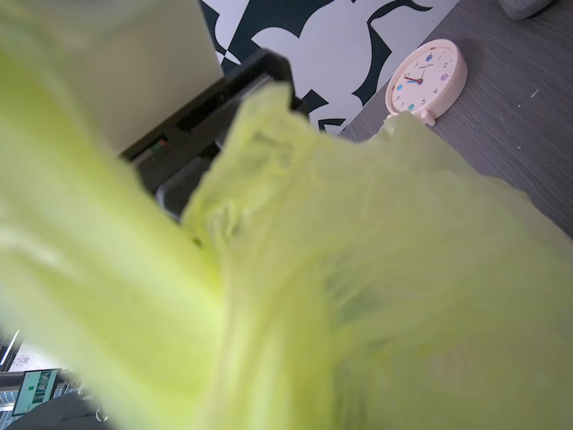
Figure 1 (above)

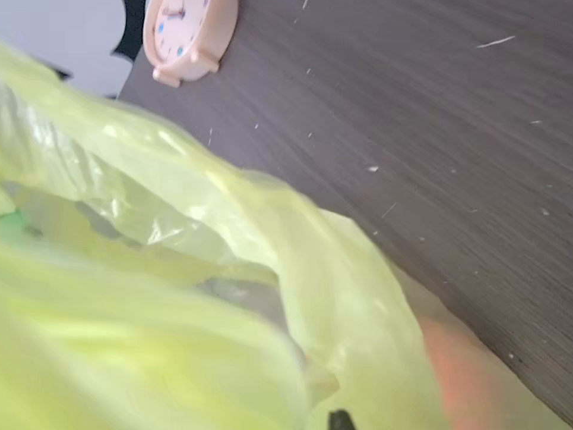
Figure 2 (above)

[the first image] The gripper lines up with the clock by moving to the right.
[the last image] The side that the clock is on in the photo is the left.
